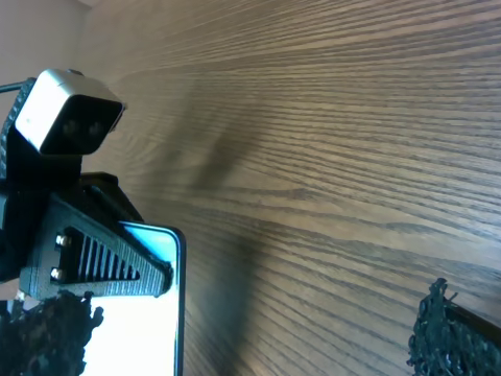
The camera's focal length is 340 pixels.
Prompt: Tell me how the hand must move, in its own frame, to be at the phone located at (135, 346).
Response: 7.3 centimeters to the left, 10.0 centimeters down, 7.2 centimeters forward.

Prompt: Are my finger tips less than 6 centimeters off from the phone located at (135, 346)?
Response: No.

